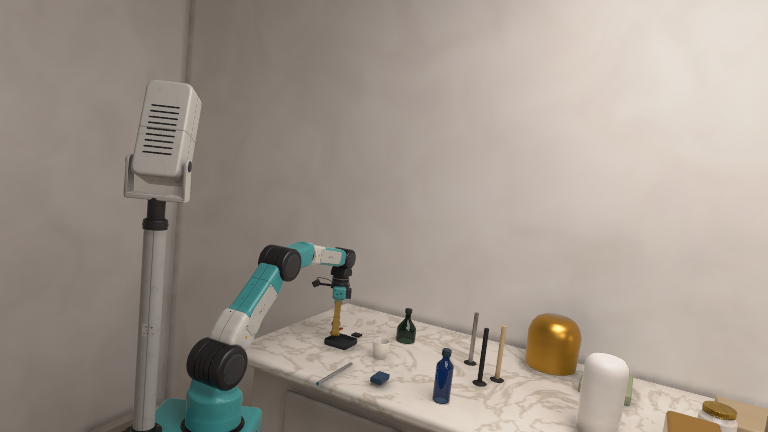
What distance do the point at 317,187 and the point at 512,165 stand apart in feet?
3.124

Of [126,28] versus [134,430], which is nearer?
[134,430]

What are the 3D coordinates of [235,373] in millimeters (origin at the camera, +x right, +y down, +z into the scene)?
(-393, 417, 1377)

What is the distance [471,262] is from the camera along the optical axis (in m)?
2.200

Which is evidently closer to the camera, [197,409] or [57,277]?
[197,409]

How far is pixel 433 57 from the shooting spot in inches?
87.79

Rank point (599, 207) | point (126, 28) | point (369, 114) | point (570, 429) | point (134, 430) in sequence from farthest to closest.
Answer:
point (126, 28)
point (369, 114)
point (599, 207)
point (570, 429)
point (134, 430)

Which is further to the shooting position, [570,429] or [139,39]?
[139,39]

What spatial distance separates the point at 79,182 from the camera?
2453 mm

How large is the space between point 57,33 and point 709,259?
2764 millimetres

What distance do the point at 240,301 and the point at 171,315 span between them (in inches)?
72.15

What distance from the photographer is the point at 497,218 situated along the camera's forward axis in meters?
2.139

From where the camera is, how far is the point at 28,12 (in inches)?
84.80

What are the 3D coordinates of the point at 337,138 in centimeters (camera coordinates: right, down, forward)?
(-22.1, -36.8, 247.0)

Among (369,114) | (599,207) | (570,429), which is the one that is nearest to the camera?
(570,429)

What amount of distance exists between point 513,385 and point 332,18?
179.0 cm

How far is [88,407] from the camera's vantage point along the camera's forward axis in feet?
8.763

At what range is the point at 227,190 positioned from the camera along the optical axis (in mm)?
2803

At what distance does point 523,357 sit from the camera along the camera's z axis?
200.9cm

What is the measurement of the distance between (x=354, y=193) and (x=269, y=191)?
1.659ft

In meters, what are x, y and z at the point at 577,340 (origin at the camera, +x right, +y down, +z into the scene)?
(0.692, 0.445, 1.858)

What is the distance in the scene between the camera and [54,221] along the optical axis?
7.796ft

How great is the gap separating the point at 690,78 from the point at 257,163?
195.1 centimetres
